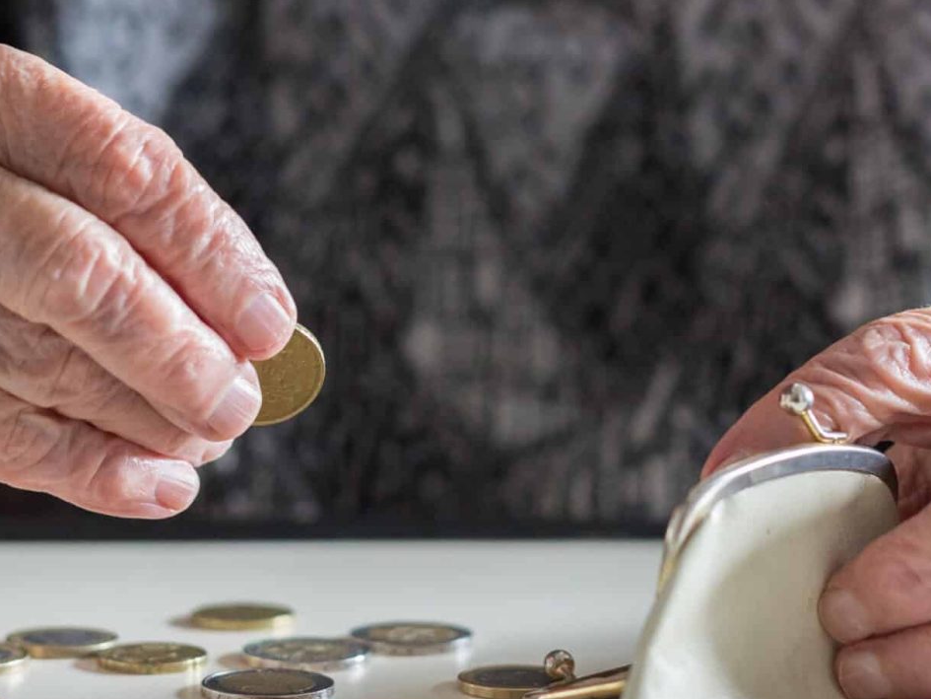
> What's the biggest dimension of the silver coin @ (306, 654)?
25 millimetres
